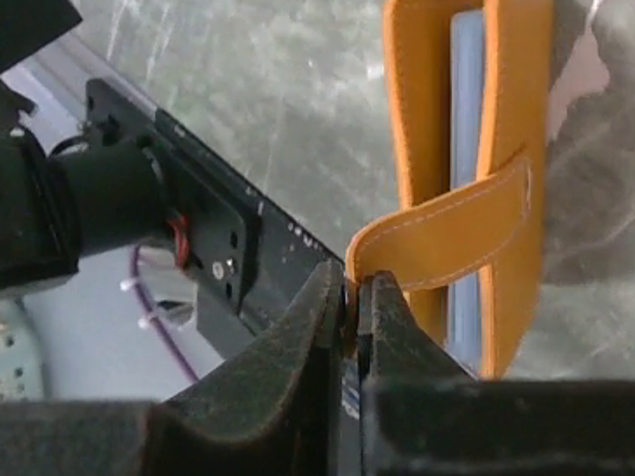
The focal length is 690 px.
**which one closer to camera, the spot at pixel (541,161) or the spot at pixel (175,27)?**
It's the spot at pixel (541,161).

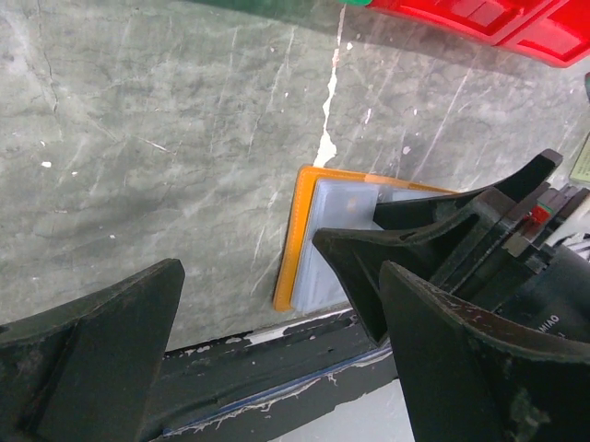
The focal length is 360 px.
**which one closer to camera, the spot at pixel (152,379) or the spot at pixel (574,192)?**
It's the spot at pixel (152,379).

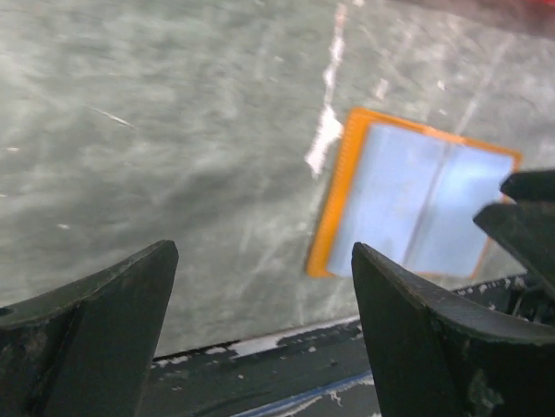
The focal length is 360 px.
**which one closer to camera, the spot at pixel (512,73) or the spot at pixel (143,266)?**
It's the spot at pixel (143,266).

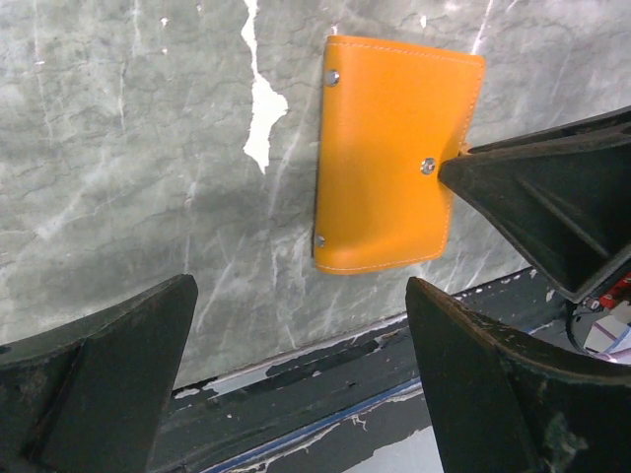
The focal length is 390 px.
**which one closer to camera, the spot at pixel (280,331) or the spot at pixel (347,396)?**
It's the spot at pixel (280,331).

